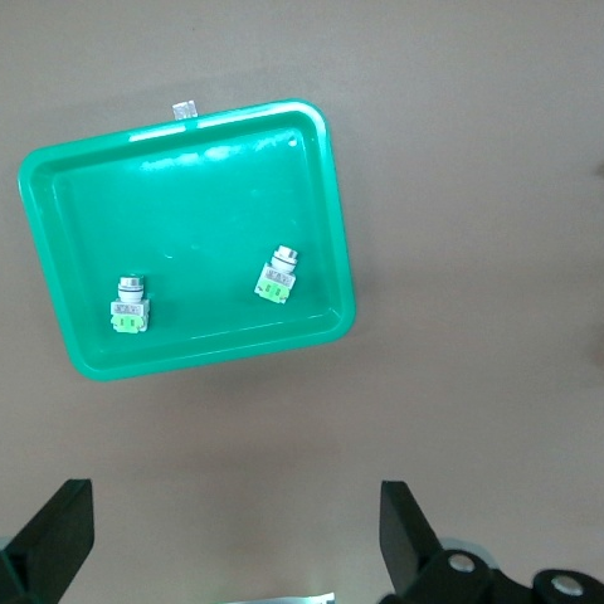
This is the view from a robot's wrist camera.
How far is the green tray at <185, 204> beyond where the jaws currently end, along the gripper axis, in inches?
15.6in.
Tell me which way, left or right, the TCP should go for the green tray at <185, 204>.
Left.
